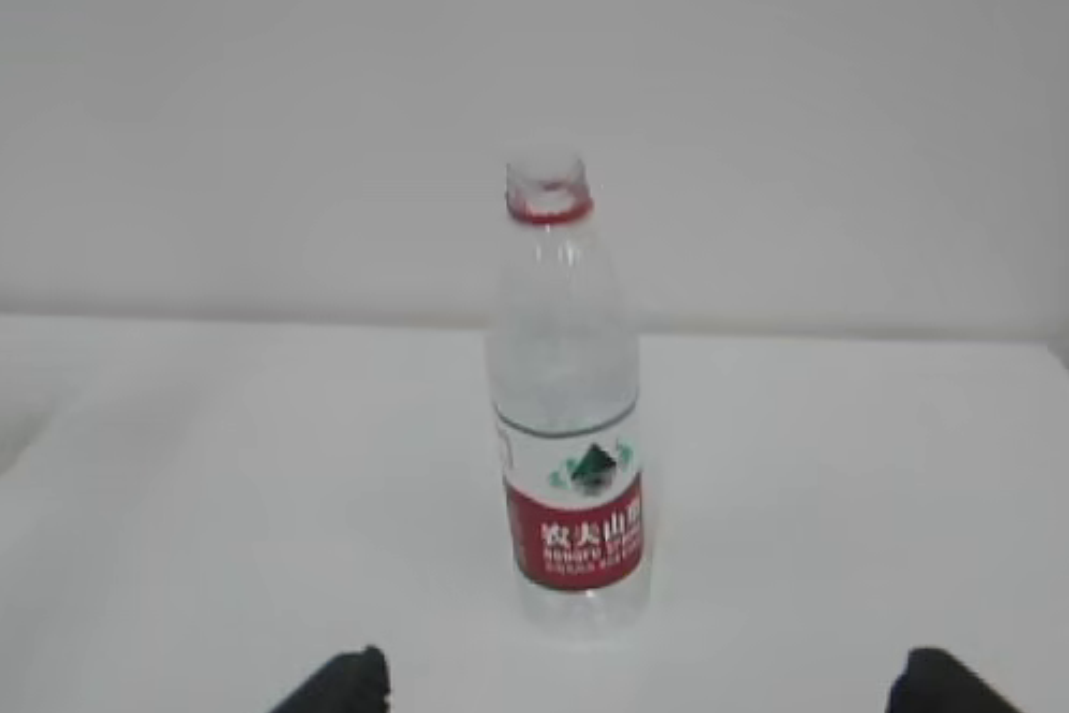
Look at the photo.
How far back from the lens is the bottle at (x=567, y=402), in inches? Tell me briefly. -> The estimated depth of the bottle at (x=567, y=402) from the camera is 16.5 in.
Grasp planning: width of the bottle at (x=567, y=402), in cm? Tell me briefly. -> In reality, the bottle at (x=567, y=402) is 6.1 cm wide.
